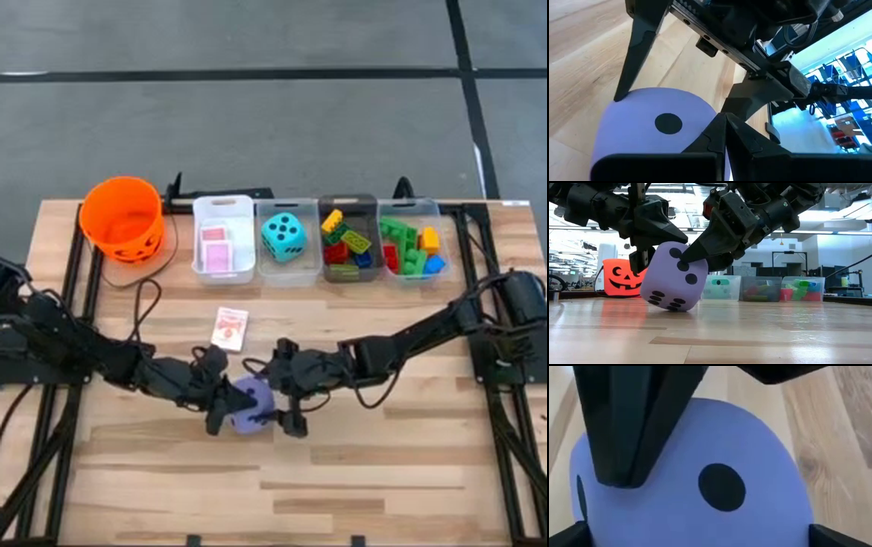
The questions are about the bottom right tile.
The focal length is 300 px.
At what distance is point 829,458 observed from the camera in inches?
7.83

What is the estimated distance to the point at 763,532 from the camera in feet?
0.329

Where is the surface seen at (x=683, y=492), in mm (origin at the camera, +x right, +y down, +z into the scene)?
(-9, 12, 96)

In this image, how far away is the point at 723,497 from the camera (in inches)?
3.96

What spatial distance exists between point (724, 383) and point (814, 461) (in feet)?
0.314

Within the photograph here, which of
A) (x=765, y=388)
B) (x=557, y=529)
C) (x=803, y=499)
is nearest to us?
(x=803, y=499)

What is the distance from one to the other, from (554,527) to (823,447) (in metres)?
0.177

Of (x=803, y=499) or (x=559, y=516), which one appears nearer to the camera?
(x=803, y=499)

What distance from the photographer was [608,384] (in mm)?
73

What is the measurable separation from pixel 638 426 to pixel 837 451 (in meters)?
0.164

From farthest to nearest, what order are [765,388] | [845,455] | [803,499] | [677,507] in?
1. [765,388]
2. [845,455]
3. [803,499]
4. [677,507]

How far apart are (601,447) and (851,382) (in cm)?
21.5

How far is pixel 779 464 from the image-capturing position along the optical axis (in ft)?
0.386

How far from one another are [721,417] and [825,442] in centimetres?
11.5

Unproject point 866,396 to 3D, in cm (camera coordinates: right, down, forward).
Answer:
(10.7, -4.1, 23.1)

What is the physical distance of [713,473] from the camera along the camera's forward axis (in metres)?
0.103

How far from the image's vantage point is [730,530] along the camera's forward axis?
96 millimetres

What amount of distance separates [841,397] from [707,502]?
0.171 meters

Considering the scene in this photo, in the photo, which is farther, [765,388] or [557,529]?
[765,388]

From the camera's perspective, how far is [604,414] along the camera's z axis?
0.074m

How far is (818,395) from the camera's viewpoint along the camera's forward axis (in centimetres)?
23.4

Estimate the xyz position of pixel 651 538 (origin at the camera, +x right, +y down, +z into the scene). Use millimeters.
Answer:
(-17, 24, 87)

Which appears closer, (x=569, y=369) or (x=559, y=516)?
(x=559, y=516)
